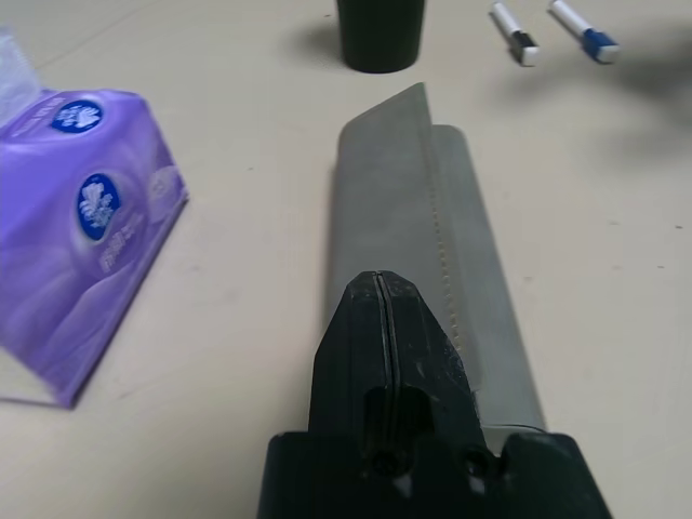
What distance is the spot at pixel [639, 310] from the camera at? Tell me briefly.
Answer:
16.7 cm.
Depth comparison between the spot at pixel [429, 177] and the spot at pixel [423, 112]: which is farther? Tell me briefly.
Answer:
Probably the spot at pixel [423, 112].
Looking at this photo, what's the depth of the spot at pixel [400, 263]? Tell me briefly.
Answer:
Roughly 14.4 cm.
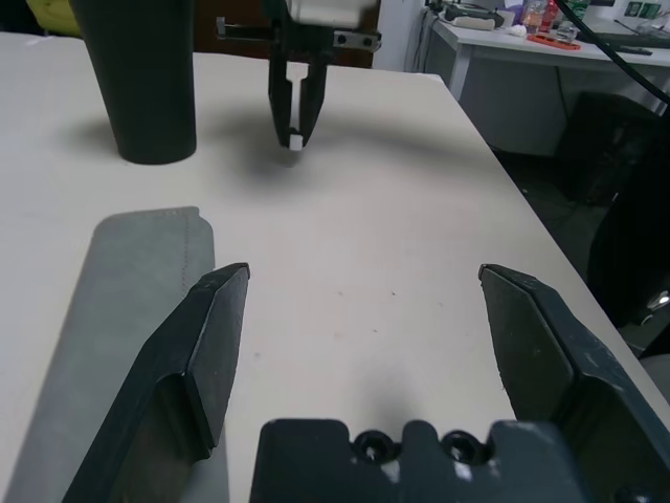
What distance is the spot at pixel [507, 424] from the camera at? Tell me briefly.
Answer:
6.1 cm.
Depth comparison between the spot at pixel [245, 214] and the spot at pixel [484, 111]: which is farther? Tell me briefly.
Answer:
Probably the spot at pixel [484, 111].
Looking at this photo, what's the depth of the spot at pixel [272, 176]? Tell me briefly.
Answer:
Roughly 31.9 cm.
